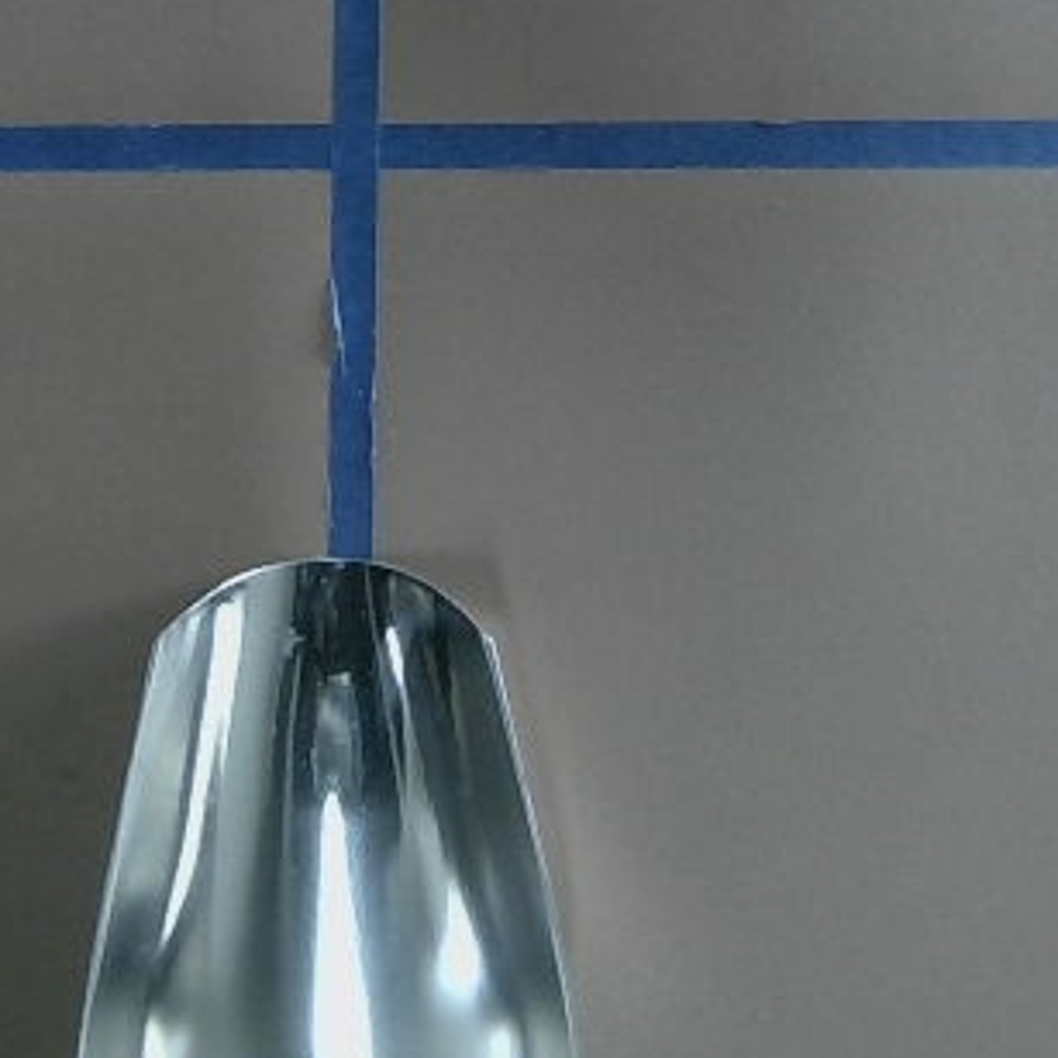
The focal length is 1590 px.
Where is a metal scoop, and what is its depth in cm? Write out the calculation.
Pixel: (329, 1018)
Endpoints: (108, 889), (546, 889)
Size in the image = 546 - 108 = 438 px
Real size ≈ 9.0 cm
Distance from the camera = focal length · real size / size in the image = 1590 · 9.0 / 438 = 32.7 cm
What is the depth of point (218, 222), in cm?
34.9
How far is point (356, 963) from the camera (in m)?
0.323
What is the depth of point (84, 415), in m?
0.352
